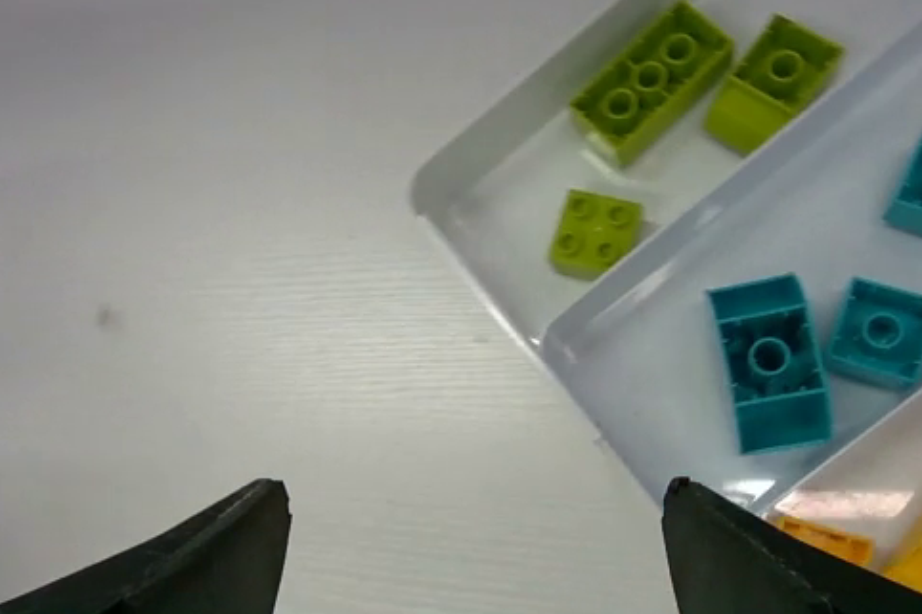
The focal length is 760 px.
- How far must you still advance to be level with the tray @ [440, 180]? A rough figure will do.
- 20 centimeters along the approach axis.
- Does the direction the gripper faces take it within 3 centimeters of the tray @ [440, 180]? Return a boolean.
- False
